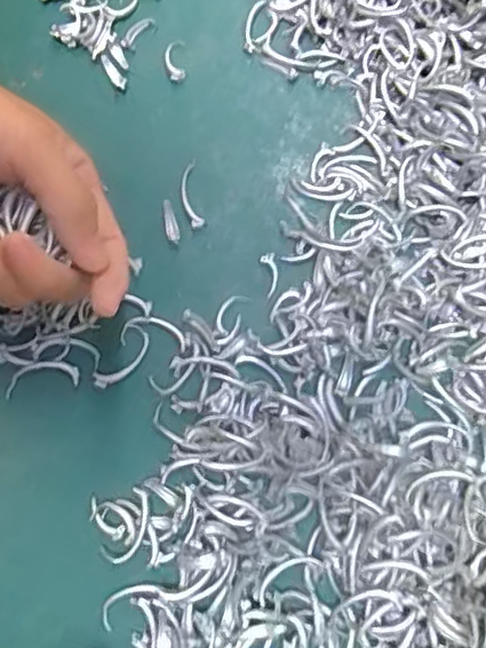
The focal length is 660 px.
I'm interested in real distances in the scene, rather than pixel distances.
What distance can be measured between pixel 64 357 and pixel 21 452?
4.5 cm

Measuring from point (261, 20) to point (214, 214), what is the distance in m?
0.11

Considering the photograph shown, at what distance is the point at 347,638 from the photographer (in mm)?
302

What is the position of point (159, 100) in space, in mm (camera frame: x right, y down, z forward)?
(-42, -112, 317)

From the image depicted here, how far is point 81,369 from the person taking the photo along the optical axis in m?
0.30

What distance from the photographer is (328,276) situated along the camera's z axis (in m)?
0.32

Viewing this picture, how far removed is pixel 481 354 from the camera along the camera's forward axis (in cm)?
31.8

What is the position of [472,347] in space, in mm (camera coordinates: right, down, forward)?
(102, 8, 314)

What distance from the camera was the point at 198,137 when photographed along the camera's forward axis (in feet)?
1.04

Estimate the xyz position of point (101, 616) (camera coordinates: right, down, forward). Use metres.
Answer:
(-0.060, 0.118, 0.299)

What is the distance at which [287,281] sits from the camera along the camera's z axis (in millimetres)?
317

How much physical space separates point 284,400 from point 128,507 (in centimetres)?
8.0

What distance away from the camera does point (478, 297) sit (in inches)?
12.21

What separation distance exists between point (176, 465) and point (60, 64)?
0.661 ft

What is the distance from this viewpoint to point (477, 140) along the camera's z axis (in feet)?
1.00

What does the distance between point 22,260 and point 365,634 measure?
0.675 feet

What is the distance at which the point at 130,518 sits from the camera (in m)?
0.30

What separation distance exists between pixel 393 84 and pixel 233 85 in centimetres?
7.9
